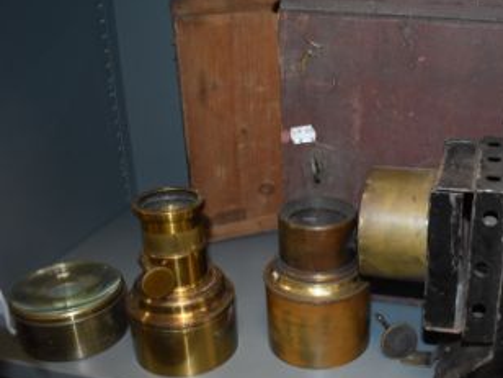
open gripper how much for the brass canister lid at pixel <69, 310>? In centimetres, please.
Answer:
It measures about 11.3 centimetres.
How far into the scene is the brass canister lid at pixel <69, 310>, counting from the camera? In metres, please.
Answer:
Somewhere near 0.914 metres.
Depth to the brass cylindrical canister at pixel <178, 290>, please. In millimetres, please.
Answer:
I'd estimate 897 millimetres.
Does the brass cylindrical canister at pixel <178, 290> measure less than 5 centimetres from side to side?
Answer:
no
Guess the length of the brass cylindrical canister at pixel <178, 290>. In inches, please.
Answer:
I'd put the brass cylindrical canister at pixel <178, 290> at 7.2 inches.
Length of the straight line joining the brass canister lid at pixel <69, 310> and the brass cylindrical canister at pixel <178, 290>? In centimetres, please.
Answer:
Roughly 11.6 centimetres in a straight line.
